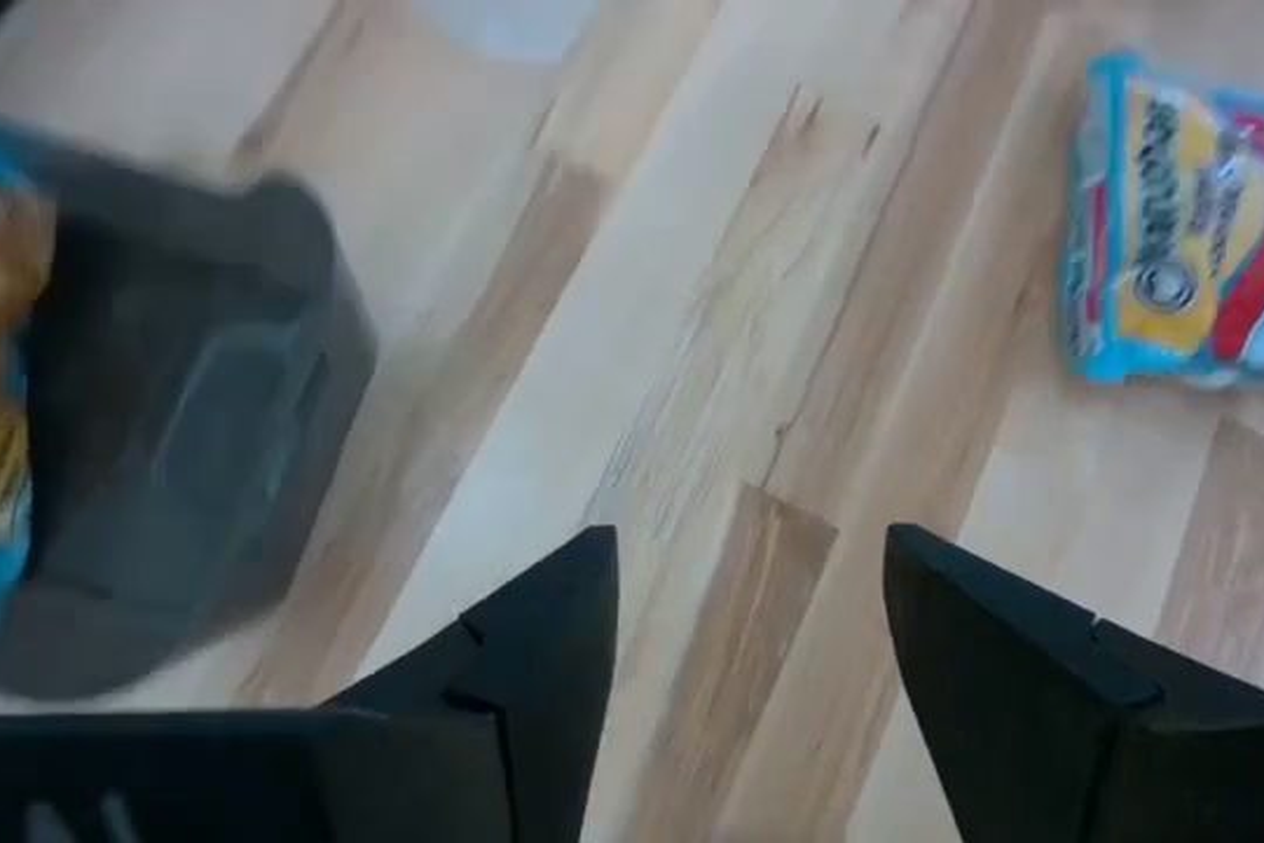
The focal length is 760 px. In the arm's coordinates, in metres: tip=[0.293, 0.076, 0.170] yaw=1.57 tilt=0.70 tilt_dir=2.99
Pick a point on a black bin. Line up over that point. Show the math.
Black bin: at (160, 490)
Going straight down, the gripper lands at: (651, 640)
Error right in the picture ≈ -0.169 m
Error up in the picture ≈ 0.046 m
Picture right, in the arm's axes = (cos(yaw), sin(yaw)) = (cos(1.57), sin(1.57)) = (0.001, 1.000)
Picture up, in the arm's axes = (-sin(yaw), cos(yaw)) = (-1.000, 0.001)
Move = error right × picture right + error up × picture up = -0.169 × (0.001, 1.000) + 0.046 × (-1.000, 0.001) = (-0.046, -0.169) m
Target = tip + move = (0.293, 0.076) + (-0.046, -0.169) = (0.247, -0.093) m
Distance to move = √((-0.046)² + (-0.169)²) = 0.175 m
Already lined up (within 0.02 m)? 0.175 ≥ 0.02, so no
